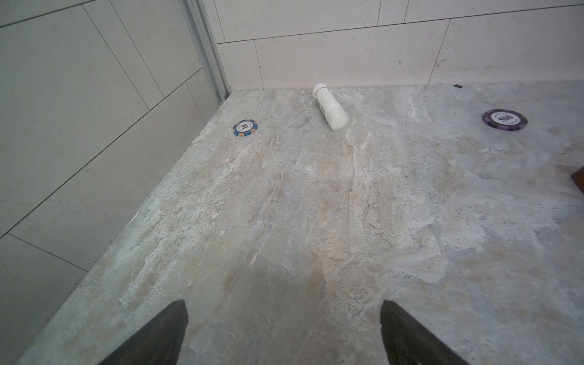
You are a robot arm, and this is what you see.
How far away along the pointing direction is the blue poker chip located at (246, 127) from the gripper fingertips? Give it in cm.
27.3 cm.
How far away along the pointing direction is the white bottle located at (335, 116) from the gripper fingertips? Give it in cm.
22.3 cm.
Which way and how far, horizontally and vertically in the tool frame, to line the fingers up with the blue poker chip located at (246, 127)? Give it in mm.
56 mm left / 27 mm up.
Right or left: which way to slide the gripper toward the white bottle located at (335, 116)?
Right.
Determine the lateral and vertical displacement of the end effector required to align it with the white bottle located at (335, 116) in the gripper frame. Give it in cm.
7.3 cm right / 4.9 cm up.
